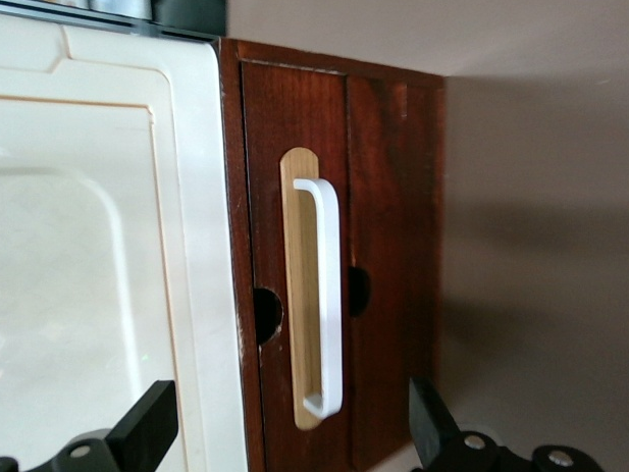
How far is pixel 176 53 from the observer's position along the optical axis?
0.713ft

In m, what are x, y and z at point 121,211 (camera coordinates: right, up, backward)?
(-0.103, 0.013, -0.211)

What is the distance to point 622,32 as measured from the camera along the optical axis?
0.24 meters

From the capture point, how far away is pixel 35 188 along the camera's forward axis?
188 mm

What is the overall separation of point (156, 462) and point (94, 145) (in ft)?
0.50

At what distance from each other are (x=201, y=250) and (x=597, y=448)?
314 millimetres

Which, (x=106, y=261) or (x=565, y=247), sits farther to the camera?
(x=565, y=247)

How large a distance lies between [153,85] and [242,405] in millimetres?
208

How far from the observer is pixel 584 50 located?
25.8 cm

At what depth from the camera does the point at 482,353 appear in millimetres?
351

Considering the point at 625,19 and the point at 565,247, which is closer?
the point at 625,19

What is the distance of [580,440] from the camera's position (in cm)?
29.2

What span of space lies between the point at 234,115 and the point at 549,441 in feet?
1.12

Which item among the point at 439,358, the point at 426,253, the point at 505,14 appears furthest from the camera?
the point at 439,358

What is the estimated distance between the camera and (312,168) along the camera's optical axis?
0.27m

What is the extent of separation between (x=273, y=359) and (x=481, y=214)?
8.19 inches

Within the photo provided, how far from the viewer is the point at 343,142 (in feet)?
0.94

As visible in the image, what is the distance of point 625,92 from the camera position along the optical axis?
0.24m

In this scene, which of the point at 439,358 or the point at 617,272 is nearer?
the point at 617,272

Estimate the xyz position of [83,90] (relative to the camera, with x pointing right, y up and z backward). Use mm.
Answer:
(-113, 71, -194)

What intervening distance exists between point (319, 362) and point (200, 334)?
0.310 ft

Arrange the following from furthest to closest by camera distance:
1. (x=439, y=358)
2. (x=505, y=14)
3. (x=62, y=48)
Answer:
(x=439, y=358) → (x=505, y=14) → (x=62, y=48)

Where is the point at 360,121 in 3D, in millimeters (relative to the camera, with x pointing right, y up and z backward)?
(34, 85, -293)
